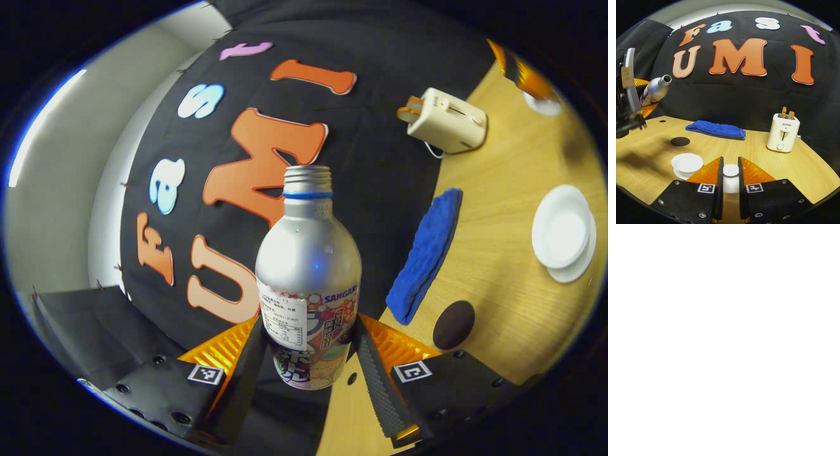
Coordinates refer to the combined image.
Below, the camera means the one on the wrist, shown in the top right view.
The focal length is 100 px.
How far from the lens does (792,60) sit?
0.390 m

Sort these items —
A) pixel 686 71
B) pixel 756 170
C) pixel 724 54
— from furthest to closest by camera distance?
1. pixel 686 71
2. pixel 724 54
3. pixel 756 170

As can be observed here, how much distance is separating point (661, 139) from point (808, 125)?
0.815 meters

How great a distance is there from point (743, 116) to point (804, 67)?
505 mm

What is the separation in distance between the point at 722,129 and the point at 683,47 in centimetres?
81.0

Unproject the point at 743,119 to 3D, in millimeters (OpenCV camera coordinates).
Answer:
(90, 49, 587)

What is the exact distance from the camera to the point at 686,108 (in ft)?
2.261

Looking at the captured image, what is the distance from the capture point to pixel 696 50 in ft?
1.864

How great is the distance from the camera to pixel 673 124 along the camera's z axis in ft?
1.949

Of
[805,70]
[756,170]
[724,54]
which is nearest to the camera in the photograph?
[756,170]

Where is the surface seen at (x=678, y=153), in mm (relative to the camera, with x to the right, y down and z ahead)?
(-182, 173, 302)

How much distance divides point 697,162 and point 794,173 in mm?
298

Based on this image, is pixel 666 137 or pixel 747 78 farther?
pixel 747 78

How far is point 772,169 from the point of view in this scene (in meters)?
0.244

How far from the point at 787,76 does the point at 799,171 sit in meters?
0.503

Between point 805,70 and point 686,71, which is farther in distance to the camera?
point 686,71

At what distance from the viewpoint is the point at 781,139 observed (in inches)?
13.14

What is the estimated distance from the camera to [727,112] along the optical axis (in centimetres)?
60.4

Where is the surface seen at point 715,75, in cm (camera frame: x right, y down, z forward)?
(-7.5, -25.3, 56.7)

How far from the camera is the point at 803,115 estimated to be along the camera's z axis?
456mm

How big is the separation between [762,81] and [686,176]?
561 mm

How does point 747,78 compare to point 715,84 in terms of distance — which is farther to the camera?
point 715,84

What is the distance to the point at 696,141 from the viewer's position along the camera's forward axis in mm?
425
